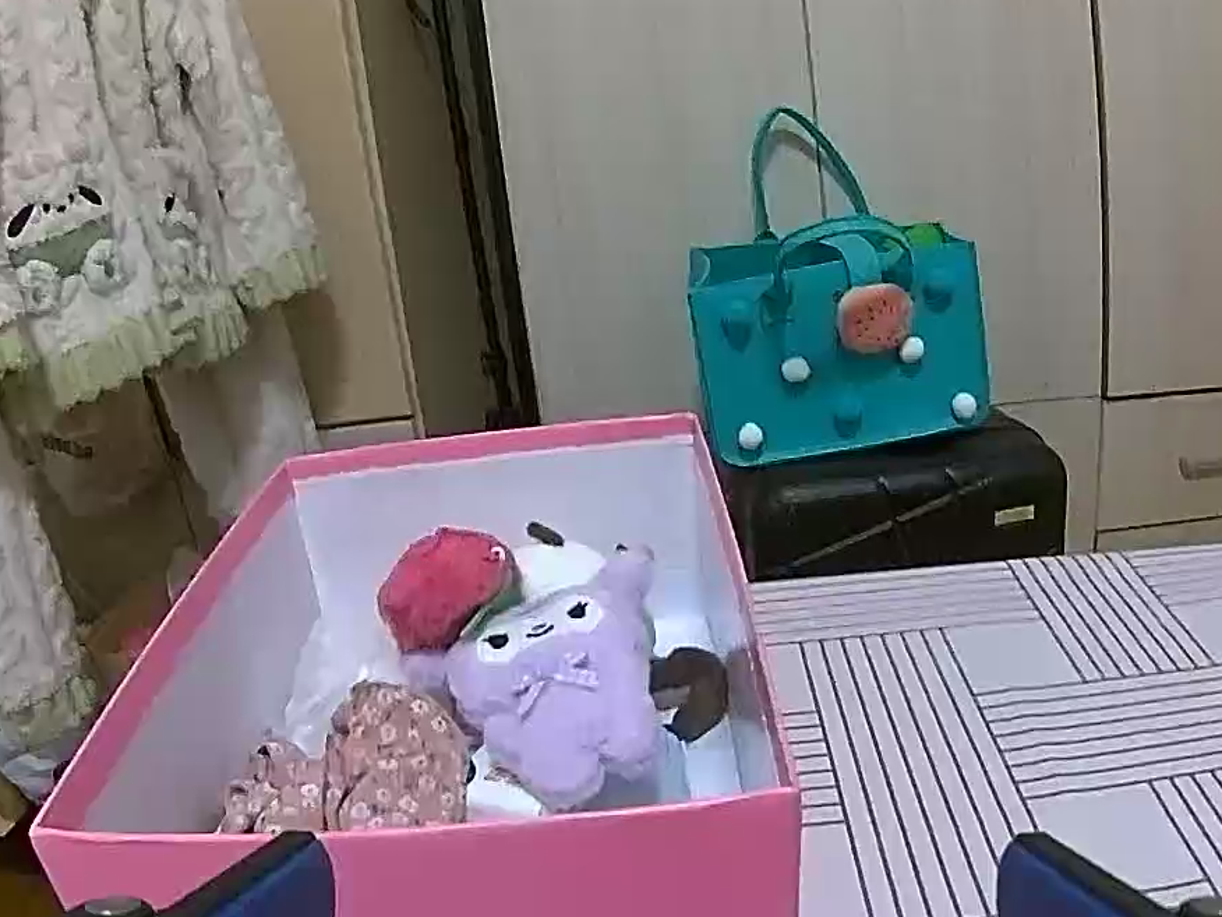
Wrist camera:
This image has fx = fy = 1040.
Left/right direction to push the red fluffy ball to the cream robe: left.
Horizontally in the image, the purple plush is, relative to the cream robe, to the right.
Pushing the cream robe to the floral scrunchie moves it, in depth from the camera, closer
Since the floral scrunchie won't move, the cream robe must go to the right in the image to meet it.
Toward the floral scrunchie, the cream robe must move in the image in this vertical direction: down.
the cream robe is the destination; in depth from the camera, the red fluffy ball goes farther
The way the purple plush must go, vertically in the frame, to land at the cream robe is up.
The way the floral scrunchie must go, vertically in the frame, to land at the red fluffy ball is up.
